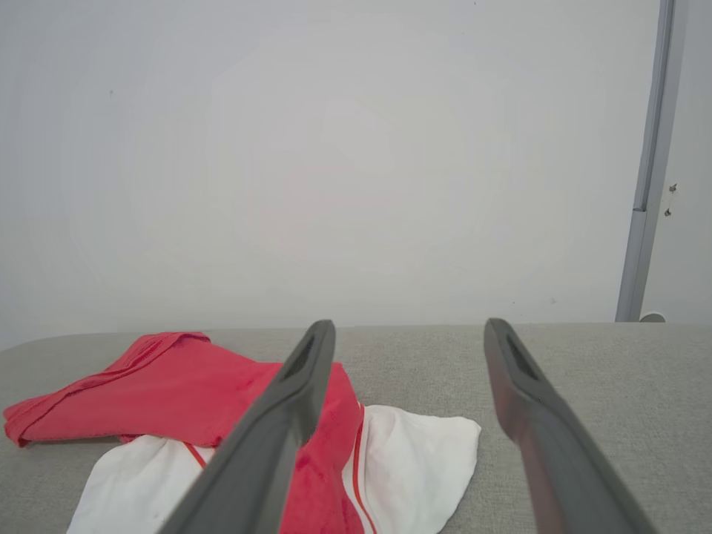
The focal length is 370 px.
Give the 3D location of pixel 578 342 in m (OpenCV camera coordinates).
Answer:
(0.235, 0.080, 0.364)

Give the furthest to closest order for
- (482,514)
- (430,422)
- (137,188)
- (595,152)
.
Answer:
(137,188) → (595,152) → (430,422) → (482,514)

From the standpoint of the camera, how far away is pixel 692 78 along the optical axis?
44.6 cm

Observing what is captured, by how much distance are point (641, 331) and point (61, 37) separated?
859mm

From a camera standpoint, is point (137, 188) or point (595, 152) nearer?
point (595, 152)

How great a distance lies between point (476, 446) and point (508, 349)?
0.693ft

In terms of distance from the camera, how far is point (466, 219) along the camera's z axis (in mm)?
528

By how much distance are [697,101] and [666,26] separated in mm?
115

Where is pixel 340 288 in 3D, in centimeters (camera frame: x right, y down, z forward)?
(-2.5, 3.6, 60.8)

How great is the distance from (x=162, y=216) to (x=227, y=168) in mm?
144

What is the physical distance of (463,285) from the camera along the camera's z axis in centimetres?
56.4

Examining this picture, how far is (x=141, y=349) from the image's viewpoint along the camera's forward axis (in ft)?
1.390

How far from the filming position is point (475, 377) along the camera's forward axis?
33.6 cm

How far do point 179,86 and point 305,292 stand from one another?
0.352 metres

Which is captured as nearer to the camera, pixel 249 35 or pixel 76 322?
pixel 249 35

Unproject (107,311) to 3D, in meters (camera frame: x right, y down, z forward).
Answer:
(-0.450, 0.080, 0.715)

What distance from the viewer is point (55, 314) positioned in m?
0.742

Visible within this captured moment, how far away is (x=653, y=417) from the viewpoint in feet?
0.849

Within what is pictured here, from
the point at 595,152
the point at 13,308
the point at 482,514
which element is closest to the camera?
the point at 482,514

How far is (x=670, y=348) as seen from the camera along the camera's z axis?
13.19 inches

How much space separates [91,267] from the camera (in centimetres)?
68.7

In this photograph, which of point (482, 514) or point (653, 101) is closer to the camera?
point (482, 514)

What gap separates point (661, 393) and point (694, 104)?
1.466ft
